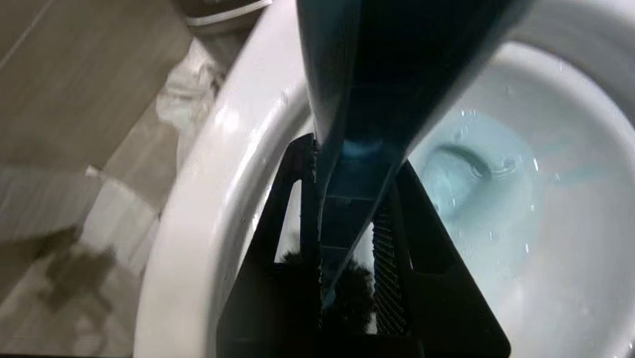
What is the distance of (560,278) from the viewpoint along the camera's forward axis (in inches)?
12.61

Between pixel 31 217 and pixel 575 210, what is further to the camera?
pixel 31 217

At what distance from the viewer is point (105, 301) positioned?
25.71 inches

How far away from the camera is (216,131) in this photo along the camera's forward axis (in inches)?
9.43

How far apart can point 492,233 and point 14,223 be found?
0.596m

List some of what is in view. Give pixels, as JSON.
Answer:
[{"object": "toilet brush", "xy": [400, 41]}]

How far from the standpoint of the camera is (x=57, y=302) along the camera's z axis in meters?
0.657

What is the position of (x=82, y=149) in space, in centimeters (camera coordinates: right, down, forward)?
(-38.5, -4.8, 61.4)

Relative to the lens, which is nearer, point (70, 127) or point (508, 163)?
point (508, 163)

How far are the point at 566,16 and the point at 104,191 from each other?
2.242 ft

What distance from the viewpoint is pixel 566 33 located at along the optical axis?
0.264 meters

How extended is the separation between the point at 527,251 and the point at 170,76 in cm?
61.4

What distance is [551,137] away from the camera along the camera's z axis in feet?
1.101

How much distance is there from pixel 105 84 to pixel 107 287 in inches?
13.47

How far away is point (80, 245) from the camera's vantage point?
2.192 ft

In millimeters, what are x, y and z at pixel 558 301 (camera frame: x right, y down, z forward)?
(191, 97, 314)

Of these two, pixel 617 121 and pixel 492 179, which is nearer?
pixel 617 121

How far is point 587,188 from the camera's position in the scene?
1.045 feet
